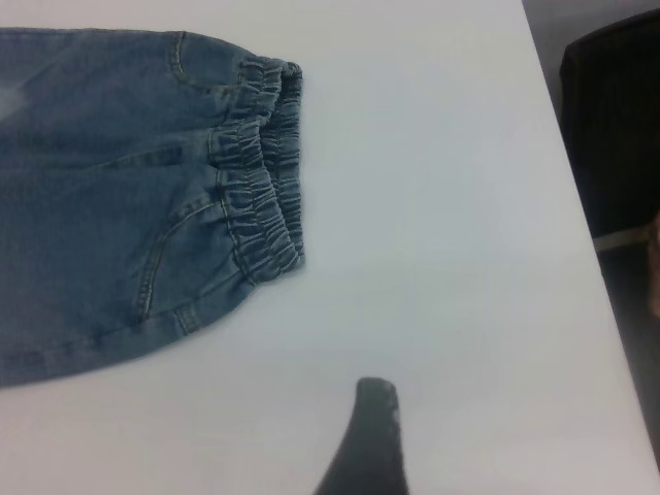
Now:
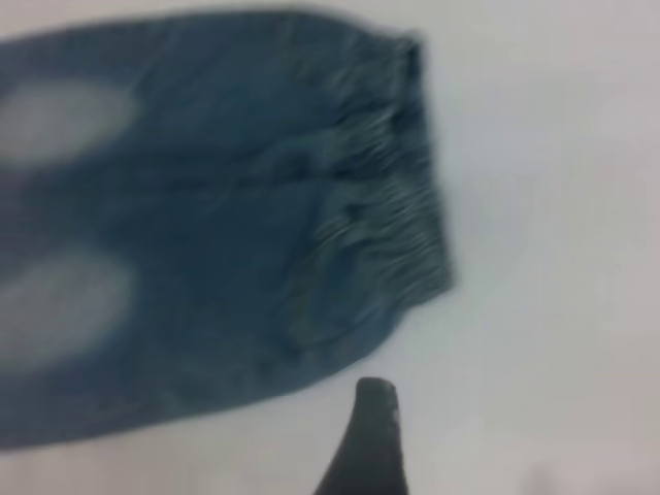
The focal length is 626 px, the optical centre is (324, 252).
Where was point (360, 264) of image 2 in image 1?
[216, 241]
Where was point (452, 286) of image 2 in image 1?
[300, 266]
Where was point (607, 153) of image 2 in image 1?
[443, 171]
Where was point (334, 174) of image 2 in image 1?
[204, 164]
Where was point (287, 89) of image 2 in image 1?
[171, 92]
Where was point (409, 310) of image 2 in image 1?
[258, 285]
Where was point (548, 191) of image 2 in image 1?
[392, 195]
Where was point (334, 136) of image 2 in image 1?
[209, 133]
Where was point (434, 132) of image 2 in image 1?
[301, 141]
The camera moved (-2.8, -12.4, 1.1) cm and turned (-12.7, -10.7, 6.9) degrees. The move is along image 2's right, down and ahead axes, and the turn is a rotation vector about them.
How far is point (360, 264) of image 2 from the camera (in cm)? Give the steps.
In image 1: (216, 241)
Lens distortion: small
With the camera's turn undone = (216, 241) rotated by (12.7, 10.7, -6.9) degrees = (324, 107)
Disparity in y = 107 - 264 = -157 px
Pixels from centre = 107 - 252 = -145 px
Depth = (focal length × move down - pixels from centre × move ahead) / disparity = (626 × (-12.4) - (-145) × 1.1) / (-157) = (-7762.4 - (-159.5)) / (-157) = -7602.9 / (-157) = 48.4 cm
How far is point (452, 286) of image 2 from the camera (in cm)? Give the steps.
In image 1: (300, 266)
Lens distortion: small
With the camera's turn undone = (300, 266) rotated by (12.7, 10.7, -6.9) degrees = (412, 121)
Disparity in y = 121 - 286 = -165 px
Pixels from centre = 121 - 252 = -131 px
Depth = (focal length × move down - pixels from centre × move ahead) / disparity = (626 × (-12.4) - (-131) × 1.1) / (-165) = (-7762.4 - (-144.1)) / (-165) = -7618.3 / (-165) = 46.2 cm
